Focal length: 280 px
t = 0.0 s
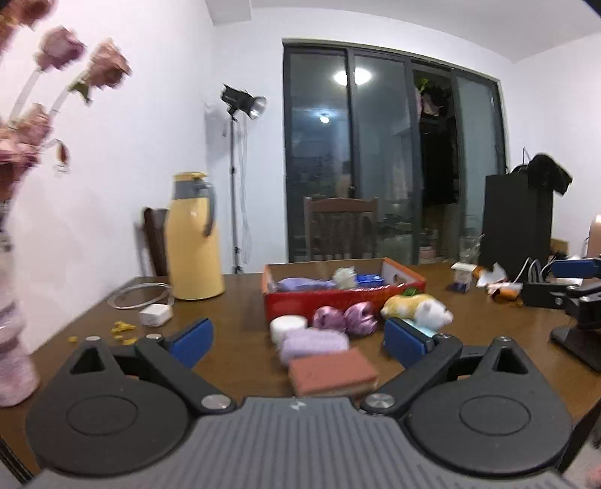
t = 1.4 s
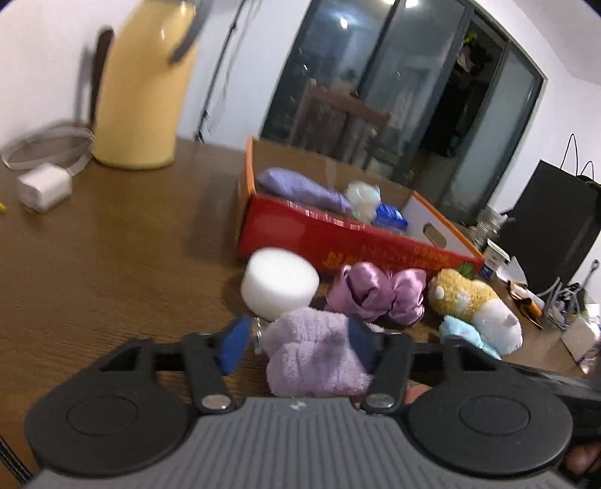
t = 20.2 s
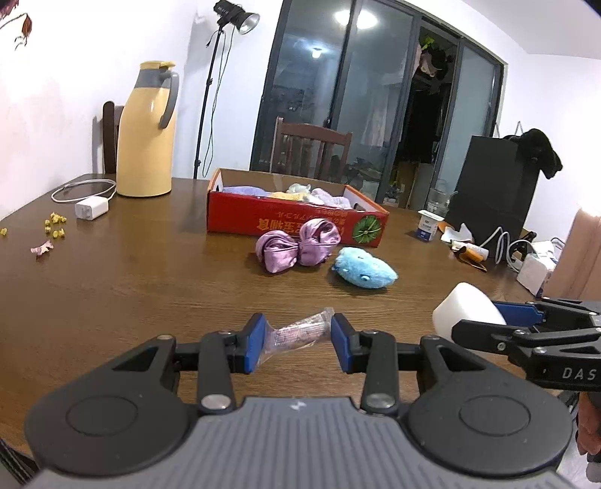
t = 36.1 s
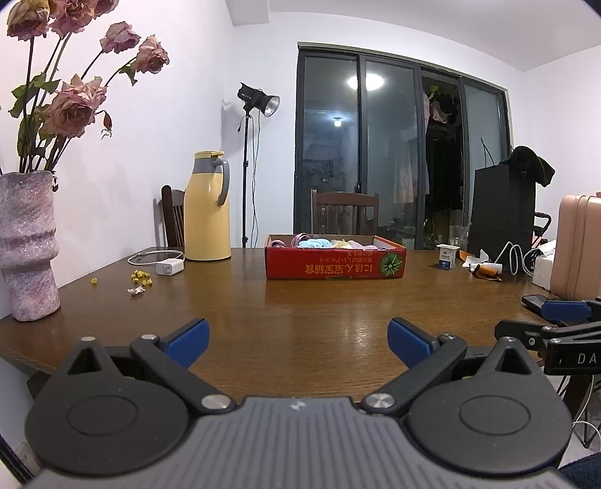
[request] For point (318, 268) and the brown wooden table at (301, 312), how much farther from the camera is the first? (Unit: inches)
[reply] 7.0
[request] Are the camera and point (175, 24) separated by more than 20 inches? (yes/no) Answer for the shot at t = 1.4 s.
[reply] no
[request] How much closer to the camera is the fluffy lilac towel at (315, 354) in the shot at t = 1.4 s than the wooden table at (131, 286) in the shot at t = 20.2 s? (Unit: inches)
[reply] 5.3
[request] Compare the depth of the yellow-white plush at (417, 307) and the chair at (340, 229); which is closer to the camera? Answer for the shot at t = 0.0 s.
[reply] yellow-white plush
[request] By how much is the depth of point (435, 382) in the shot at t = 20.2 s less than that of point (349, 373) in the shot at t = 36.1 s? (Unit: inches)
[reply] 8.3
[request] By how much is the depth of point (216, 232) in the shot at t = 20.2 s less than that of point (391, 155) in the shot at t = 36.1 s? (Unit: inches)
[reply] 75.1
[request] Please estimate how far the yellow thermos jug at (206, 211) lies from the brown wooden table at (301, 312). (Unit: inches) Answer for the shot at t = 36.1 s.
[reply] 17.5
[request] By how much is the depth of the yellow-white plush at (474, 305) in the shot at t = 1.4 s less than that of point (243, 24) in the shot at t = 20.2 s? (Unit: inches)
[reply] 41.3
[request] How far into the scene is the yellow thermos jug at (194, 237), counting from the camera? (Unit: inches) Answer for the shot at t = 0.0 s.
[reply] 24.9
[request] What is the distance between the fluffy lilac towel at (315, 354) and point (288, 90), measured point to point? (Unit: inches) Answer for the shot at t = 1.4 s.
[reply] 78.2
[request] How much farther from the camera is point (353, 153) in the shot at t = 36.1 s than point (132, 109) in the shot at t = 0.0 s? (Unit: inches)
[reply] 61.7
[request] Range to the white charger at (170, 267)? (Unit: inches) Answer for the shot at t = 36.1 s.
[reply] 24.0
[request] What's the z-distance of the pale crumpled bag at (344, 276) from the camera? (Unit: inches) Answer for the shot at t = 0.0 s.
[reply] 26.8
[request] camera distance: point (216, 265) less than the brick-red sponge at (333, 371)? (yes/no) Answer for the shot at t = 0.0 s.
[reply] no
